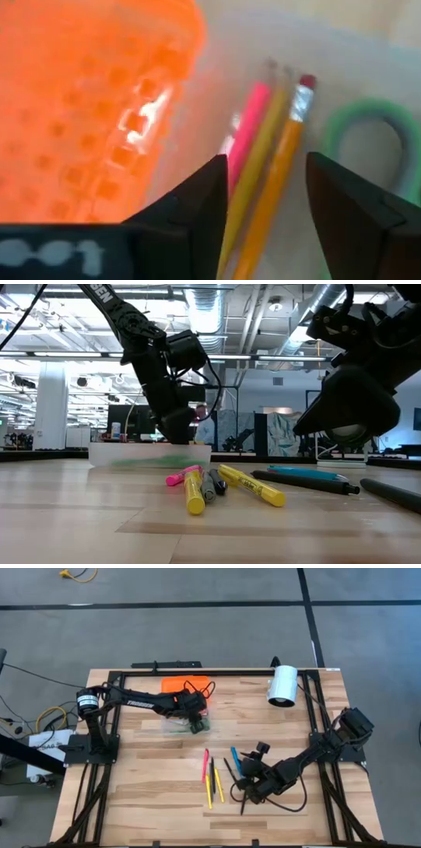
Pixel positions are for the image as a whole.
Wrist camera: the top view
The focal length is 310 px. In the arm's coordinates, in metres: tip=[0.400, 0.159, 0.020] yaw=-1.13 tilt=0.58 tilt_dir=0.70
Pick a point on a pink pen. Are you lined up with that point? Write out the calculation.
Pink pen: at (248, 135)
Where the gripper would land: (274, 170)
Gap right in the picture ≈ -0.011 m
Gap up in the picture ≈ 0.014 m
Picture right, in the arm's axes = (cos(yaw), sin(yaw)) = (cos(-1.13), sin(-1.13)) = (0.427, -0.904)
Picture up, in the arm's axes = (-sin(yaw), cos(yaw)) = (0.904, 0.427)
Move = gap right * picture right + gap up * picture up = -0.011 * (0.427, -0.904) + 0.014 * (0.904, 0.427) = (0.008, 0.016) m
New position = tip + move = (0.400, 0.159) + (0.008, 0.016) = (0.408, 0.175) m
Distance to move = sqrt(0.008^2 + 0.016^2) = 0.018 m
Lined up (within 0.02 m)? 0.018 < 0.02, so yes
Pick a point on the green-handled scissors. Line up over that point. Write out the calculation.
Green-handled scissors: at (416, 152)
Where the gripper would land: (274, 170)
Gap right in the picture ≈ 0.057 m
Gap up in the picture ≈ 0.005 m
Picture right, in the arm's axes = (cos(yaw), sin(yaw)) = (cos(-1.13), sin(-1.13)) = (0.427, -0.904)
Picture up, in the arm's axes = (-sin(yaw), cos(yaw)) = (0.904, 0.427)
Move = gap right * picture right + gap up * picture up = 0.057 * (0.427, -0.904) + 0.005 * (0.904, 0.427) = (0.029, -0.049) m
New position = tip + move = (0.400, 0.159) + (0.029, -0.049) = (0.429, 0.110) m
Distance to move = sqrt(0.029^2 + (-0.049)^2) = 0.057 m
Lined up before moving (within 0.02 m)? 0.057 >= 0.02, so no
